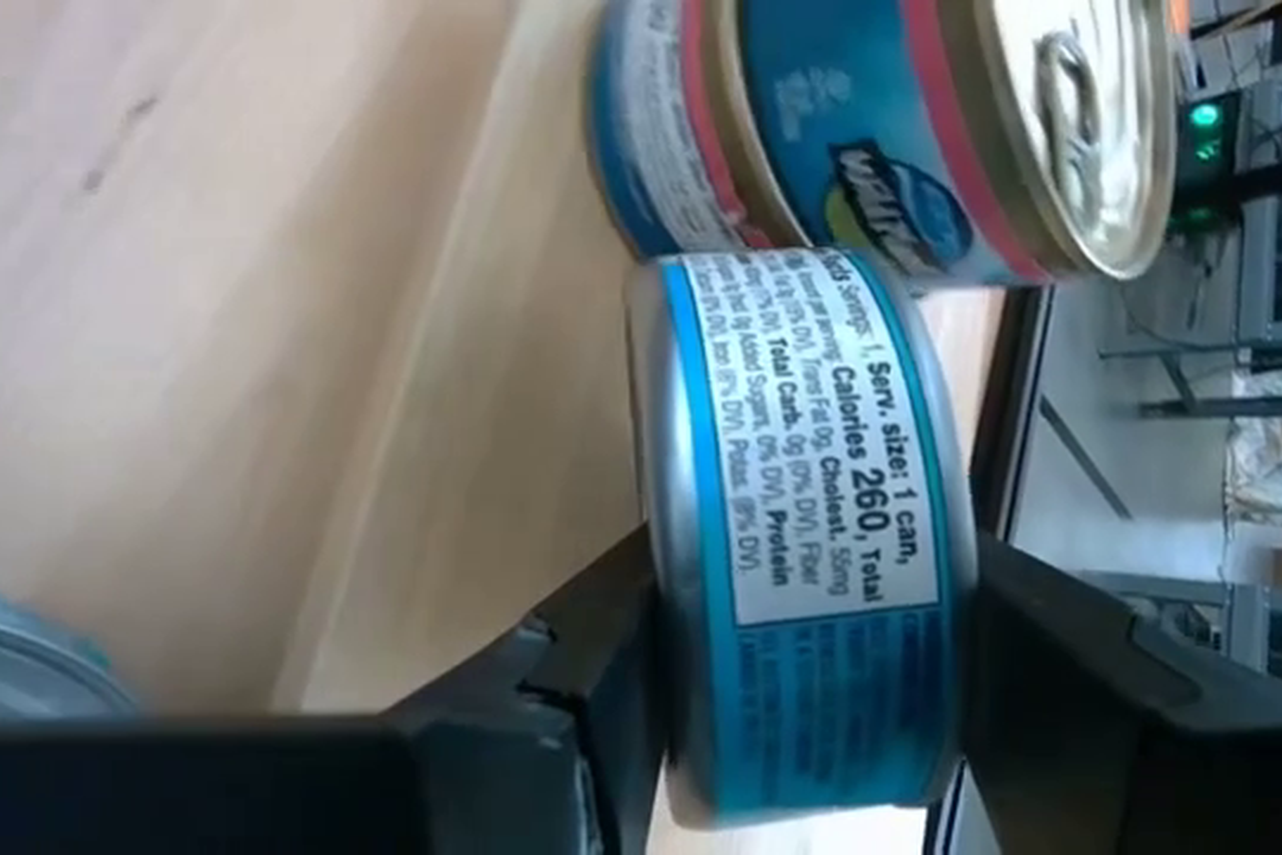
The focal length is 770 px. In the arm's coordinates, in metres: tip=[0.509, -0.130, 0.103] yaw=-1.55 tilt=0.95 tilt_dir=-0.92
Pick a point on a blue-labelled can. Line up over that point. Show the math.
Blue-labelled can: at (805, 547)
Going straight down, the gripper lands at: (552, 553)
Gap right in the image ≈ -0.020 m, after correcting for the viewing angle (in raw pixels, the point is right of the landing spot)
Gap up in the image ≈ 0.001 m
Image right, in the arm's axes = (cos(yaw), sin(yaw)) = (cos(-1.55), sin(-1.55)) = (0.021, -1.000)
Image up, in the arm's axes = (-sin(yaw), cos(yaw)) = (1.000, 0.021)
Move = gap right * image right + gap up * image up = -0.020 * (0.021, -1.000) + 0.001 * (1.000, 0.021) = (0.001, 0.020) m
New position = tip + move = (0.509, -0.130) + (0.001, 0.020) = (0.510, -0.110) m
Length of the move = sqrt(0.001^2 + 0.020^2) = 0.02002 m
Lined up before moving (within 0.02 m)? 0.02002 >= 0.02, so no
